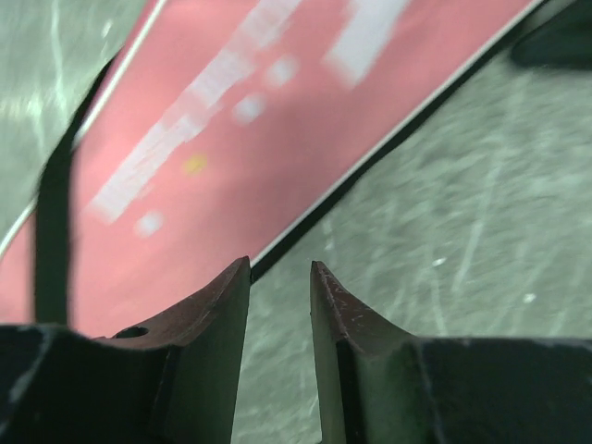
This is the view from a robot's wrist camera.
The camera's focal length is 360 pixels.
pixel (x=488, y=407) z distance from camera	3.0 cm.
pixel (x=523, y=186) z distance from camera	27.9 cm.
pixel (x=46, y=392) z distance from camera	3.6 cm.
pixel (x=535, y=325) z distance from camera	32.5 cm.
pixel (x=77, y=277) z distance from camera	21.5 cm.
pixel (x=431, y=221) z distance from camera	26.7 cm.
